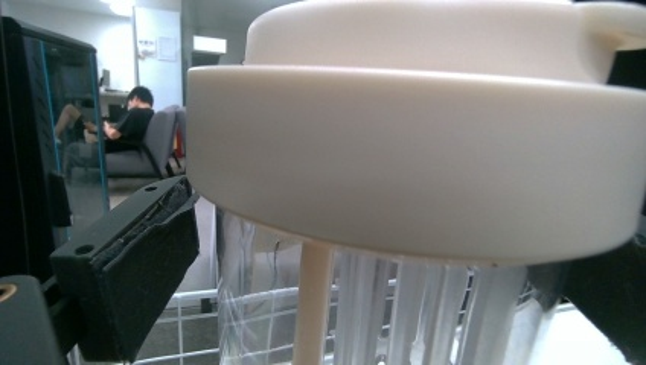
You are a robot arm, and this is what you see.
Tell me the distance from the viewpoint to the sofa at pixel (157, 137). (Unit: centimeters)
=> 330.8cm
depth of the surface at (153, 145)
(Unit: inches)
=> 129.1in
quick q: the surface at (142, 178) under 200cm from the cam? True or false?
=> false
